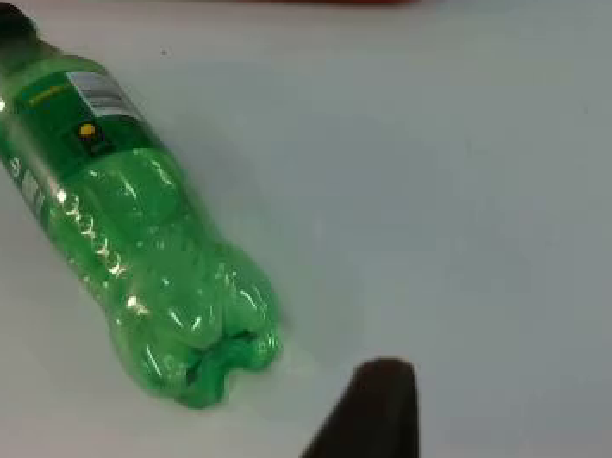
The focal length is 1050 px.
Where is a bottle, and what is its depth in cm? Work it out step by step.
Location: (190, 307)
Opposite edges: (52, 241), (168, 152)
Apparent size = sqrt((168 - 52)**2 + (241 - 152)**2) = 146 px
Real size ~ 5.8 cm
Depth = focal length * real size / apparent size = 1050 * 5.8 / 146 = 41.7 cm
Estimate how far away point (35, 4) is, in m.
0.585
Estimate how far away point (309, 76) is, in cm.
54.0
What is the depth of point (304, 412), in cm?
42.1
